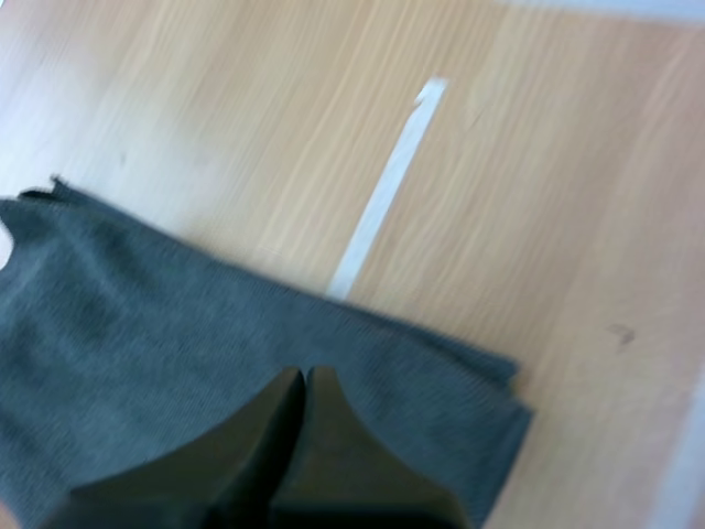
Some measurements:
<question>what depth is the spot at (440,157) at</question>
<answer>about 8.9 inches</answer>
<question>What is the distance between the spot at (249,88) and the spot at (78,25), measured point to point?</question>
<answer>about 7.9 inches</answer>
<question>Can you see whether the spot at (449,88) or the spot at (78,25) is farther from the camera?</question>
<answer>the spot at (78,25)</answer>
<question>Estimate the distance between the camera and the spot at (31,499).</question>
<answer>about 10.0 inches</answer>
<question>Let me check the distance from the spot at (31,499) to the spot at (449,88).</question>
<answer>about 13.4 inches</answer>
